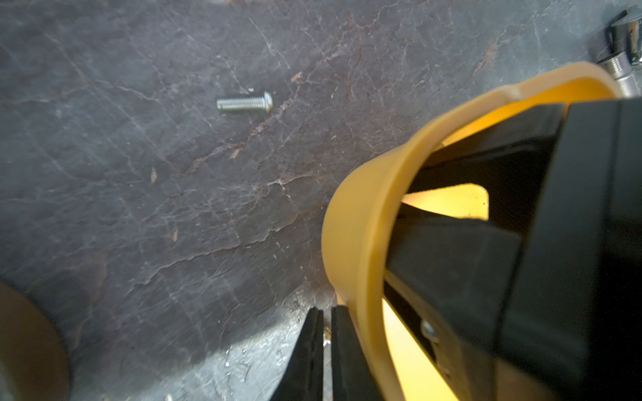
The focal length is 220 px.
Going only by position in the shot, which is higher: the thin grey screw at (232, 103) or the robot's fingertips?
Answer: The thin grey screw at (232, 103).
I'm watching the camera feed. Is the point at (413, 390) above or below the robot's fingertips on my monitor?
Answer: Below.
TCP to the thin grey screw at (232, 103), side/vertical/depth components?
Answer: Left 4.2 centimeters, up 7.7 centimeters, forward 4.8 centimeters.
